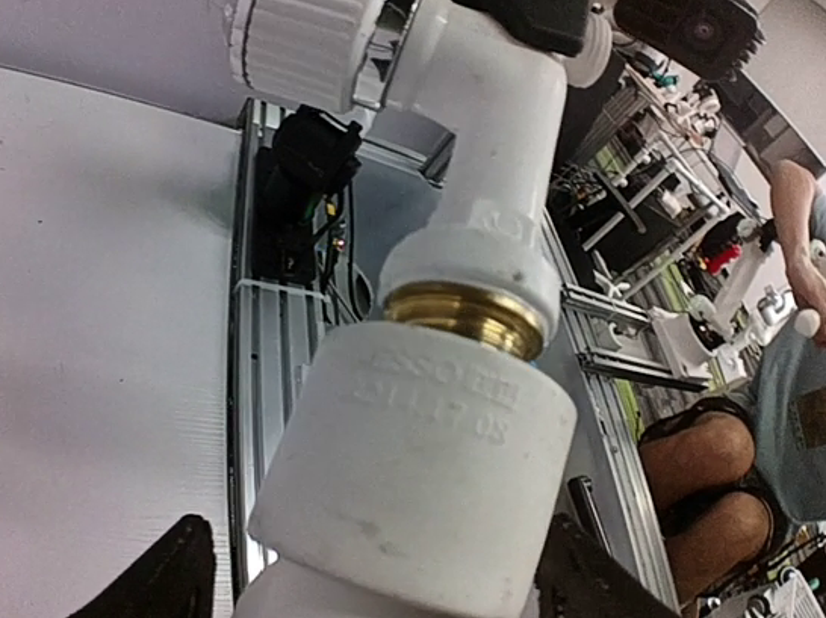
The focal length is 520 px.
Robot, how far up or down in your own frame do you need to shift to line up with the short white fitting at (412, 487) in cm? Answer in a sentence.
That's 3.8 cm up, gripper frame.
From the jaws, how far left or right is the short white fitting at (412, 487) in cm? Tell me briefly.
Close to 0.4 cm to the right.
